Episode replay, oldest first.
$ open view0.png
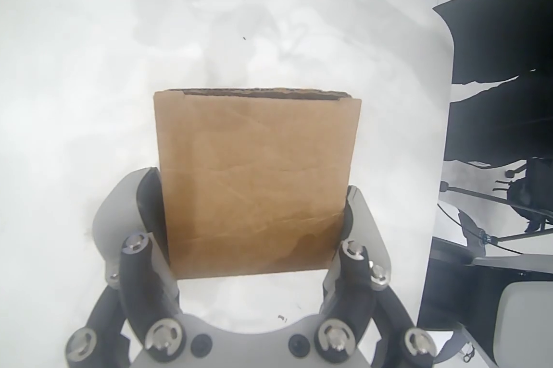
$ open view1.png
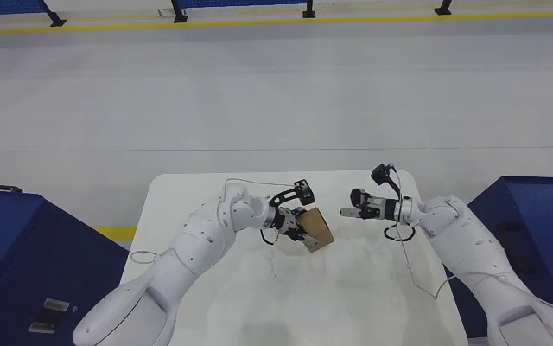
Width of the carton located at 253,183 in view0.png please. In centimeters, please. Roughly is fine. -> 8 cm
